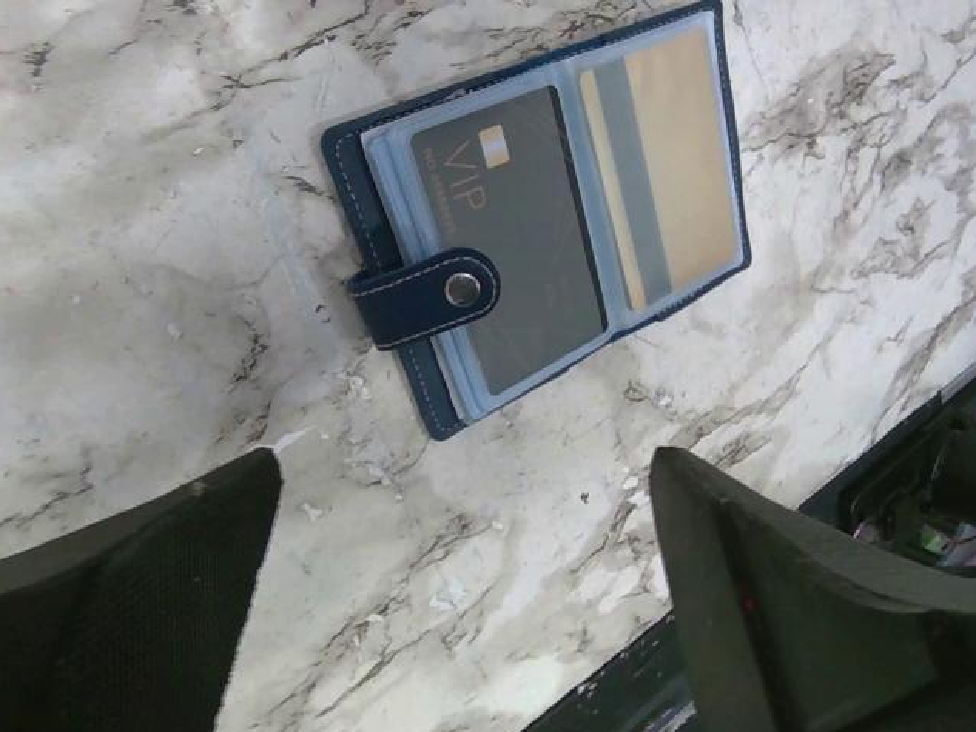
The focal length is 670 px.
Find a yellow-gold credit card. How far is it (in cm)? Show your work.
Location: (651, 91)
Opposite edges: (642, 50), (694, 282)
Apparent span = √((694 - 642)² + (282 - 50)²) = 238 px
Real span ≈ 8.5 cm
Depth = focal length · real span / apparent span = 670 · 8.5 / 238 = 23.9 cm
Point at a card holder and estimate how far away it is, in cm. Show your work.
Location: (537, 185)
Opposite edges: (507, 70), (602, 345)
Apparent span = √((602 - 507)² + (345 - 70)²) = 291 px
Real span ≈ 9.7 cm
Depth = focal length · real span / apparent span = 670 · 9.7 / 291 = 22.3 cm
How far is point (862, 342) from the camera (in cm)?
35.6
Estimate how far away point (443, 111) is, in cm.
18.8
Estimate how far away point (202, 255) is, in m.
0.176
